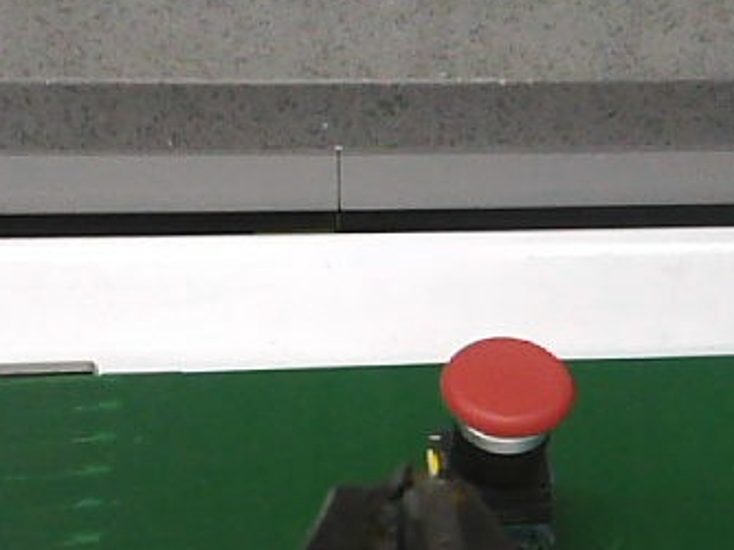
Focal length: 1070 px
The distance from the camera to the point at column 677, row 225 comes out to 59.1 cm.
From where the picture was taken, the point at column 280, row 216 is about 59.1 cm away.
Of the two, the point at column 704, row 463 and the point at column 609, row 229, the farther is the point at column 609, row 229.
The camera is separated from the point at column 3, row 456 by 38.4 cm.
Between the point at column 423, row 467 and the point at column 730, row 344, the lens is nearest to the point at column 423, row 467.
